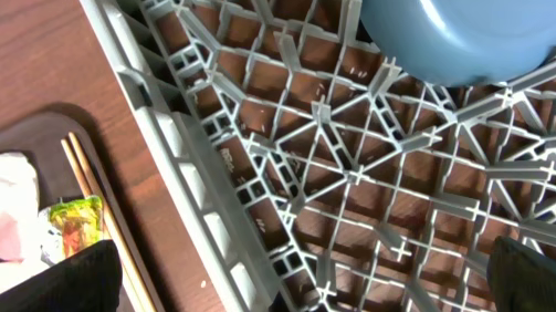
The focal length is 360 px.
Compute the distance between the fingertips and the blue plate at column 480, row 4. Use inches. Digits only.
8.2

